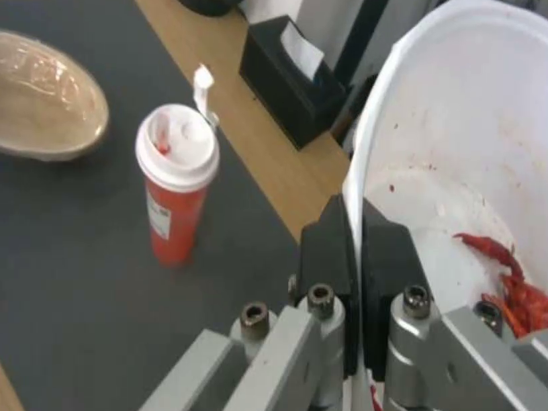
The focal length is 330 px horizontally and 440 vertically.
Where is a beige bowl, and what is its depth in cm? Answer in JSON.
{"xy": [46, 120], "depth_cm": 47.8}
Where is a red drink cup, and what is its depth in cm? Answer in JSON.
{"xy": [174, 187], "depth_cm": 35.8}
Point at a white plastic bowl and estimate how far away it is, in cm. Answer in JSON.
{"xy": [535, 126], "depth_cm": 19.2}
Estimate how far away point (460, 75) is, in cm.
17.8
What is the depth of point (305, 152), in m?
0.73
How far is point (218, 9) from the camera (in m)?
0.78
